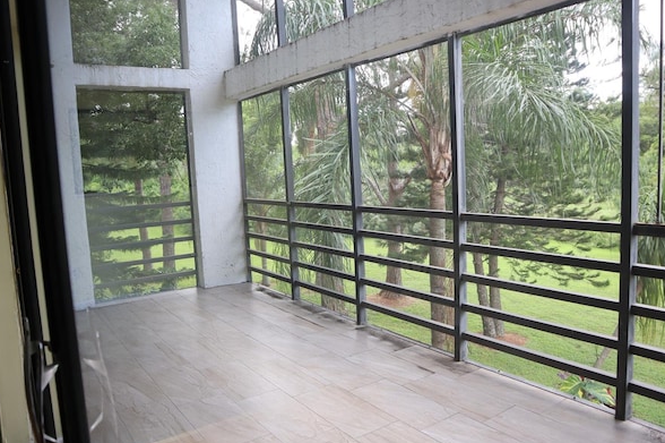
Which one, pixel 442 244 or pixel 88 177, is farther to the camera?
pixel 442 244

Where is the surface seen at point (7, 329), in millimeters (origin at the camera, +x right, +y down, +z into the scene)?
(-1192, 394, 1780)

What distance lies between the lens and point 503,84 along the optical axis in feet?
9.96

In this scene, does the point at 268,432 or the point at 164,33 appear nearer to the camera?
the point at 268,432

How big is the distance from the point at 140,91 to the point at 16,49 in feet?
5.91

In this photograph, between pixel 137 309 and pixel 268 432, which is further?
pixel 268 432

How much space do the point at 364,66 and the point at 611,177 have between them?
177 cm

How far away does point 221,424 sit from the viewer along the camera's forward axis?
218 cm

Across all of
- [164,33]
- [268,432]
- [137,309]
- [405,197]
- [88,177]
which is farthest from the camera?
[405,197]

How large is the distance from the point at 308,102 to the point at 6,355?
2.95 m

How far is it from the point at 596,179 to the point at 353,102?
159 cm

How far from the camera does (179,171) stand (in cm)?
325

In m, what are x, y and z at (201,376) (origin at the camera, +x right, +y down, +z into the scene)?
(-0.72, 0.86, 2.70)

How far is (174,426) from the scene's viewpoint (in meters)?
2.17

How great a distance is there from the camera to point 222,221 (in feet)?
15.8

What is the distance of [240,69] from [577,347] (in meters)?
3.46

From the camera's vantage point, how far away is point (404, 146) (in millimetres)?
3962

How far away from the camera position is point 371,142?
3927mm

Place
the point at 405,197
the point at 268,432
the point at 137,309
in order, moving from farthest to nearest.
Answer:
the point at 405,197 → the point at 268,432 → the point at 137,309

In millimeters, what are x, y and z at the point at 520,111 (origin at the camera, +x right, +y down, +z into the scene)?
(1151, -671, 3005)

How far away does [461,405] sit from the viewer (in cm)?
225

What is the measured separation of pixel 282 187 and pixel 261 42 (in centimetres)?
131

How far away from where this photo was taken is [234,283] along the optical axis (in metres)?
4.88
